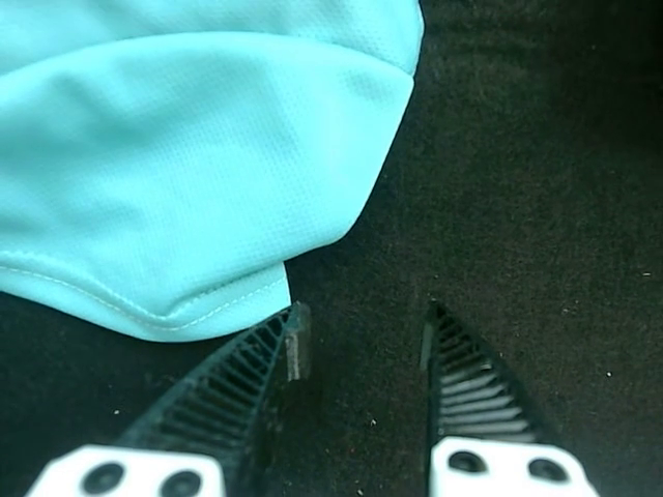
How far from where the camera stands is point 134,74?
0.126 meters

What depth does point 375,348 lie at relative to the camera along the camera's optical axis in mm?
159

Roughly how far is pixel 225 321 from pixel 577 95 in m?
0.131

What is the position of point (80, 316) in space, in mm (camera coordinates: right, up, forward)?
(-75, -23, 144)

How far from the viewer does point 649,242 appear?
15.9cm

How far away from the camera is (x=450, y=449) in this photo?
77 millimetres

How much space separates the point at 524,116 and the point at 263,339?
0.353ft

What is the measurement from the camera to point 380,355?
159 mm

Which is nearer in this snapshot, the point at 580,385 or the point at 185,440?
the point at 185,440

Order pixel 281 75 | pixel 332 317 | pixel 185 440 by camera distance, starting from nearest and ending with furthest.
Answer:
pixel 185 440 < pixel 281 75 < pixel 332 317

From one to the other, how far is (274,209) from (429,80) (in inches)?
2.54

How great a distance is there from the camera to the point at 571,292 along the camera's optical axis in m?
0.160

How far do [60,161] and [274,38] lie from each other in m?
0.069

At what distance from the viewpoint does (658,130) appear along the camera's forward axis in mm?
153

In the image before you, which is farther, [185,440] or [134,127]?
[134,127]

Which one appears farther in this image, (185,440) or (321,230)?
(321,230)

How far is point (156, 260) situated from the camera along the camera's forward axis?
0.449 feet

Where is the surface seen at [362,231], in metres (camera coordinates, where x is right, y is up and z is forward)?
(0.012, 0.003, 0.153)

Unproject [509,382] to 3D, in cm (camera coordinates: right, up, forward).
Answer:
(3.7, -2.8, 9.5)

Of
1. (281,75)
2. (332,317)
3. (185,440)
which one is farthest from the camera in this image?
(332,317)

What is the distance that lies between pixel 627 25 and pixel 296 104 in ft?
0.359

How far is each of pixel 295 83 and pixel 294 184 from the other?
0.087 feet

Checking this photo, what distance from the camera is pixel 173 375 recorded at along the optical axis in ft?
0.514
